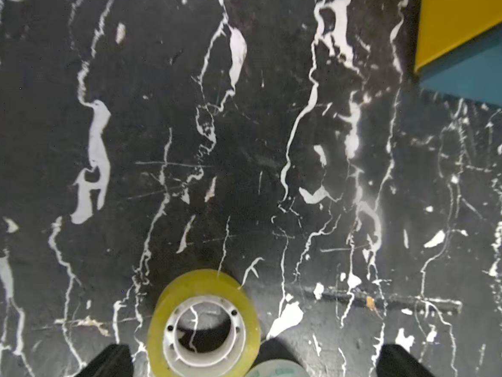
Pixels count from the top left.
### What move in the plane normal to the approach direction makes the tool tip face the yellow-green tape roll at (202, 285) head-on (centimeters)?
Left by 2.4 centimetres, then up by 0.0 centimetres.

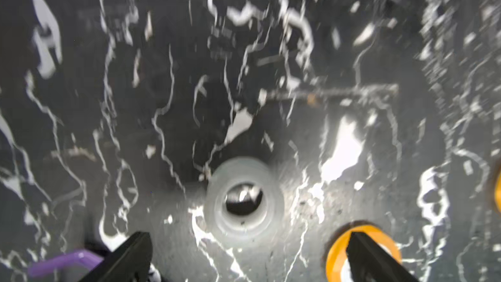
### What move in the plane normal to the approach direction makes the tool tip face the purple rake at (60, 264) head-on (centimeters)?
Left by 11.1 centimetres, then down by 3.7 centimetres.

